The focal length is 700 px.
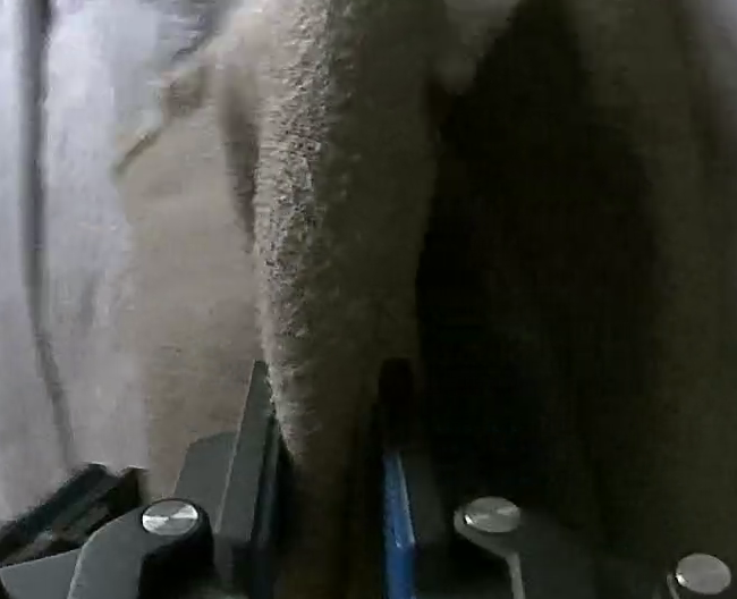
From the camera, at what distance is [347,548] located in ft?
0.340

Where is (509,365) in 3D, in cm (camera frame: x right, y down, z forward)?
(2.5, 1.2, 12.3)

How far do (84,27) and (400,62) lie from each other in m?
0.420

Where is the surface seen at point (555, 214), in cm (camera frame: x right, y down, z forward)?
(3.4, -1.5, 12.2)

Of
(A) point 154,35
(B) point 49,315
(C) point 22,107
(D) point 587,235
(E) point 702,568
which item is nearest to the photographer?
(E) point 702,568

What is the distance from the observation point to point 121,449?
13.95 inches

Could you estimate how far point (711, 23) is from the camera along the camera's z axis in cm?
10.0

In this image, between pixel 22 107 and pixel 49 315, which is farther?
pixel 22 107

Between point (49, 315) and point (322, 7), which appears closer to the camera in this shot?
point (322, 7)

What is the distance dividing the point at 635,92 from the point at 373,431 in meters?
0.070

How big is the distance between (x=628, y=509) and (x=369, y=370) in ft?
0.181

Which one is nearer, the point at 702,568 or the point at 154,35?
the point at 702,568

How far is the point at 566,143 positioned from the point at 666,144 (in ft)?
0.060

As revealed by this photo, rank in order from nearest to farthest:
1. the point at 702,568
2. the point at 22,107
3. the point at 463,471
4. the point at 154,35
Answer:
the point at 702,568, the point at 463,471, the point at 154,35, the point at 22,107

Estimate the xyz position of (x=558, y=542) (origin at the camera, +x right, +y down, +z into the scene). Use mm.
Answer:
(22, 29, 77)

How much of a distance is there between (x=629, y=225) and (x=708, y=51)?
33mm

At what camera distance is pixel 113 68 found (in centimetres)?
35.9

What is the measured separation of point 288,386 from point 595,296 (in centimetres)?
5.6

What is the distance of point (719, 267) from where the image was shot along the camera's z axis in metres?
0.106

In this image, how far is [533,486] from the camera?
11.9 centimetres

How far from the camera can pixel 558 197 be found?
0.396 ft

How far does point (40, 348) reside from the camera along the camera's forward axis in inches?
20.09

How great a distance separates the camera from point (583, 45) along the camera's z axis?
112 mm
